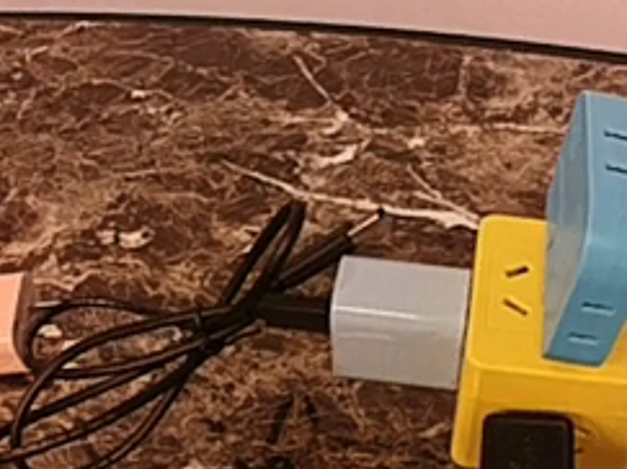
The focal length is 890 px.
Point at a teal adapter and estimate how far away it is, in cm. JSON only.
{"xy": [602, 199], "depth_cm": 20.3}
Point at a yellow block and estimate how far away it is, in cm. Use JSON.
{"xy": [612, 400], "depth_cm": 24.3}
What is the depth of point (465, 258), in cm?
38.7
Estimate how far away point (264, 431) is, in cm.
33.5
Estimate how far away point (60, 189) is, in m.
0.427
